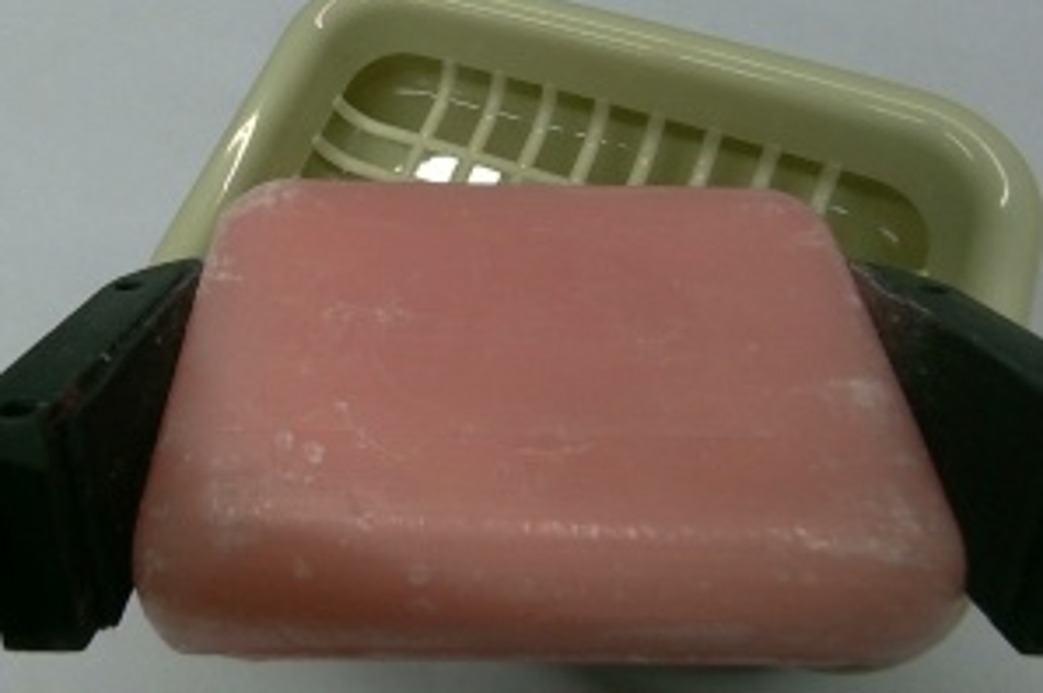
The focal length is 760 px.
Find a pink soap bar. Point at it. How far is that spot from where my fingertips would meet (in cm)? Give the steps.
Where the fingertips would meet: pixel (513, 316), depth ≈ 11.2 cm
Pink soap bar: pixel (540, 442), depth ≈ 6.9 cm
Ahead = object depth − fingertip depth = 6.9 − 11.2 = -4.3 cm
Right of the fingertips ≈ -0.1 cm
Down from the fingertips ≈ 0.9 cm
Total distance = √(ahead² + right² + down²) = √((-4.3)² + (-0.1)² + 0.9²) = 4.4 cm
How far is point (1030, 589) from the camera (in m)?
0.066
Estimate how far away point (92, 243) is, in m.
0.162
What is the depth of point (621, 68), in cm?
12.7
